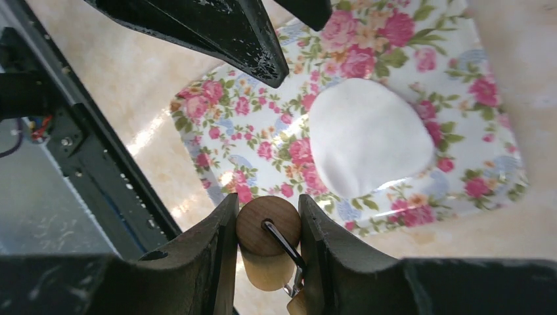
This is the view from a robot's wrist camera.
1. Not the length, the width: how wide is the dumpling wrapper near (x=370, y=139) in cm? Return JSON.
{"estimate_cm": 10.0}
2. How far is the dumpling wrapper near (x=370, y=139) from where the picture was taken in cm? Return JSON.
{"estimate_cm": 26.0}
3. Please tell me the depth of the white floral tray near (x=401, y=42) as seen from the camera. (in cm) Return JSON.
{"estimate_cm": 23.5}
